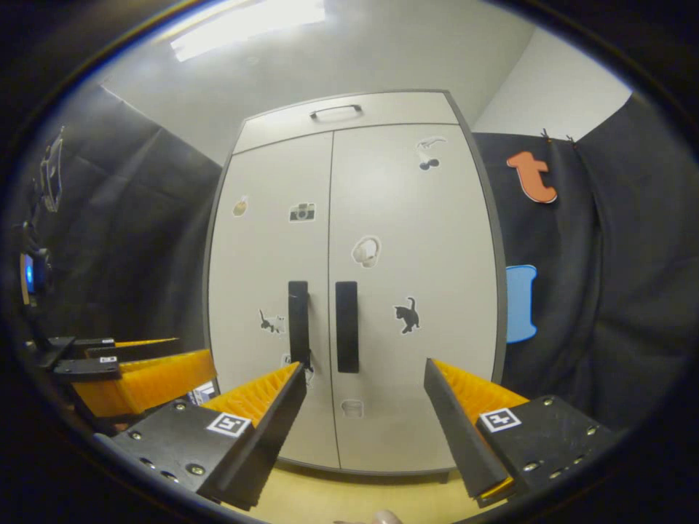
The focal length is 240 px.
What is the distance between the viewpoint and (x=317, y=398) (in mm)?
328

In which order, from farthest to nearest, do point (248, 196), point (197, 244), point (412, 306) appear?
point (197, 244) > point (248, 196) > point (412, 306)

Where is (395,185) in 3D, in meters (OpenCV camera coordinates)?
(0.075, -0.145, 0.361)

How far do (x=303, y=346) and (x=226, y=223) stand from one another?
31.1cm

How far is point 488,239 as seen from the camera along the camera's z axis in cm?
30.9

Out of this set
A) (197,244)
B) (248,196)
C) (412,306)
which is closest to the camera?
(412,306)

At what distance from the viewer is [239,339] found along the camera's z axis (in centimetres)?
37.2

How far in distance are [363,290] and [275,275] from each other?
0.153 meters

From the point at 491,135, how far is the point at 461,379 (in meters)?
1.162

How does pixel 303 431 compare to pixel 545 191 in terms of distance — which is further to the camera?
pixel 545 191

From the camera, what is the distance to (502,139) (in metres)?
0.752

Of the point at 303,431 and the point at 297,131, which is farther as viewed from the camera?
the point at 297,131

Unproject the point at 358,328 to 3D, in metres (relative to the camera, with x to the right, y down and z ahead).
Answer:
(0.013, 0.112, 0.332)

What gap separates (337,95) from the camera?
457mm

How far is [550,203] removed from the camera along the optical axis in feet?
2.090

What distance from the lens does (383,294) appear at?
332 millimetres

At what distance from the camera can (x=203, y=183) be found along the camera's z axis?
879 millimetres

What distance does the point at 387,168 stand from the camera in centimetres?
37.1

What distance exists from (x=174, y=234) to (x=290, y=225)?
0.701 metres

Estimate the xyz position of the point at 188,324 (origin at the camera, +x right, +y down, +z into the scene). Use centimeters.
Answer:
(-67.1, 28.9, 76.8)

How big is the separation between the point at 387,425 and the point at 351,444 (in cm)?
9.2

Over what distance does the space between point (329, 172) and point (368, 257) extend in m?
0.194

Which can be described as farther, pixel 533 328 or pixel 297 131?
pixel 533 328
